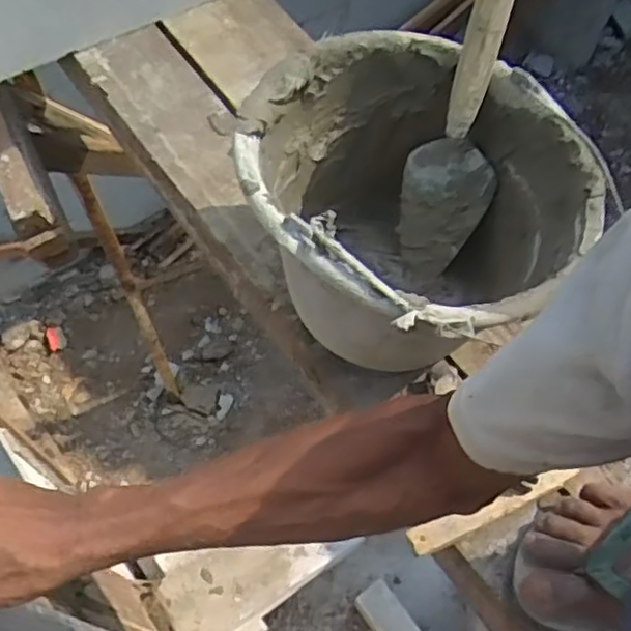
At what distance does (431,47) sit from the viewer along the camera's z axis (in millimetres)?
624

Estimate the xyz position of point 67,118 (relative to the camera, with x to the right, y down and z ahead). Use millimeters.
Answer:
(-483, -384, 1402)

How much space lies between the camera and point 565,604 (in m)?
0.596

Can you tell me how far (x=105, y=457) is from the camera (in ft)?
8.874

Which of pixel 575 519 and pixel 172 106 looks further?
pixel 172 106

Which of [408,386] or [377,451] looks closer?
[377,451]

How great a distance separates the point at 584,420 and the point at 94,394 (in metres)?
2.702

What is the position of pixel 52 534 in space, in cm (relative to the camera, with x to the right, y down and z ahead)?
(-16.7, 13.9, 45.8)

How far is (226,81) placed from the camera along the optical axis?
0.869 metres

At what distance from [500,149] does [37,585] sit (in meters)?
0.505

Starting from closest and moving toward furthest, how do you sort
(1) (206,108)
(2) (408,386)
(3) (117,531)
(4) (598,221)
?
1. (3) (117,531)
2. (4) (598,221)
3. (2) (408,386)
4. (1) (206,108)

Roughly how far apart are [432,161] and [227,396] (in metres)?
2.198

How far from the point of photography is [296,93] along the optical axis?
24.15 inches

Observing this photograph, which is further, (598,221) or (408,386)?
(408,386)

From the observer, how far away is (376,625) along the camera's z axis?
7.387 ft

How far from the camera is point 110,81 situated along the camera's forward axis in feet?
2.812

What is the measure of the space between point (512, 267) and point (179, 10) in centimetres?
56.2

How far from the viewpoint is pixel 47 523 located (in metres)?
0.461

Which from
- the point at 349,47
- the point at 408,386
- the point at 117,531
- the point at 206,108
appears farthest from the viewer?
the point at 206,108

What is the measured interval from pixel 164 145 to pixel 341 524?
1.720 feet

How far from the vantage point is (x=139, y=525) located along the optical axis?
1.513ft

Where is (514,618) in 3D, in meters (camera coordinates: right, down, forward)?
(0.170, 0.259, 0.619)

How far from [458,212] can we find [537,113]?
123 mm
